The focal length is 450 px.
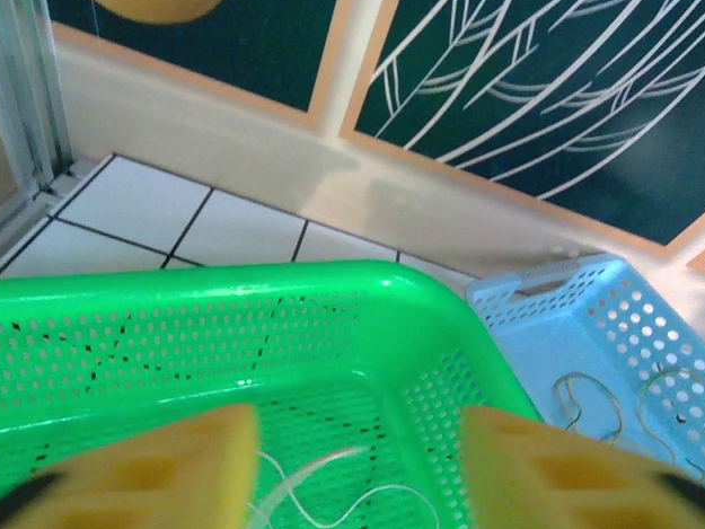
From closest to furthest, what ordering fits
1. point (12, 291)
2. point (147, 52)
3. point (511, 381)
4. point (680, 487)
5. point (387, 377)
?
point (680, 487), point (12, 291), point (511, 381), point (387, 377), point (147, 52)

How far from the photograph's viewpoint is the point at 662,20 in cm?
29.2

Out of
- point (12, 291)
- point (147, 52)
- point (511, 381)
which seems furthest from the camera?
point (147, 52)

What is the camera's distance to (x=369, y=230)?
0.456m

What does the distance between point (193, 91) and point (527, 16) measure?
26.8cm

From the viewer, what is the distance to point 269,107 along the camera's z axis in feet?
1.245

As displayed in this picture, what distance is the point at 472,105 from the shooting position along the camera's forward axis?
35.1 cm

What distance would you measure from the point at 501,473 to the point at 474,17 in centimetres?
32.0

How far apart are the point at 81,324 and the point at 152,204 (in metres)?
0.198

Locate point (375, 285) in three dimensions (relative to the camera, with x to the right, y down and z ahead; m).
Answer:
(0.015, 0.014, 0.299)

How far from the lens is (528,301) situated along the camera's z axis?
1.316ft

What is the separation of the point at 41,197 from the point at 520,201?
1.423 feet

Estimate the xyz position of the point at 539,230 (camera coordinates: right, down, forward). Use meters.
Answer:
(0.177, -0.032, 0.423)

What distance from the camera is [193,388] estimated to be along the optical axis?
0.296 m

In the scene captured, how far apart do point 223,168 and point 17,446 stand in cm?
27.4

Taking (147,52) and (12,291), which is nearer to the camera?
(12,291)

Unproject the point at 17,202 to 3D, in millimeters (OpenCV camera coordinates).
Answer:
(-302, -56, 396)

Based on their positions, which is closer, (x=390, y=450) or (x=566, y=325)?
(x=390, y=450)

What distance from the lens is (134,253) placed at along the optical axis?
36.6 centimetres

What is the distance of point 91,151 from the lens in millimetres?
440

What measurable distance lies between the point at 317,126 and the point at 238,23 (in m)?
0.099

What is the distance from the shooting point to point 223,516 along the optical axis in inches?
2.79

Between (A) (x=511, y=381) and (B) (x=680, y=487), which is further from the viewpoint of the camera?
(A) (x=511, y=381)
